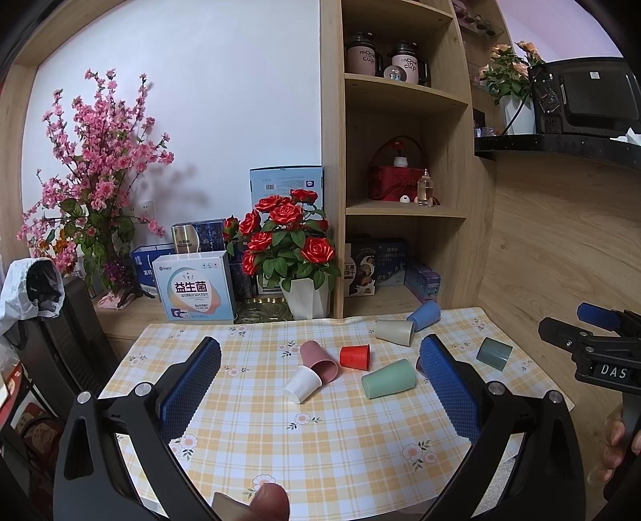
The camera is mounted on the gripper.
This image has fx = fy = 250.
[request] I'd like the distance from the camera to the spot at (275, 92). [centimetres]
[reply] 80.6 cm
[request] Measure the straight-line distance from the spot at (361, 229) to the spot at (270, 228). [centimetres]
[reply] 51.8 cm
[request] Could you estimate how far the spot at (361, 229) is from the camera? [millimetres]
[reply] 1015 mm
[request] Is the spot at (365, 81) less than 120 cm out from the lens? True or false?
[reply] true
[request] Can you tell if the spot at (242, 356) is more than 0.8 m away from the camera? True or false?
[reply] false
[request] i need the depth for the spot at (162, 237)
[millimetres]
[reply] 959 mm
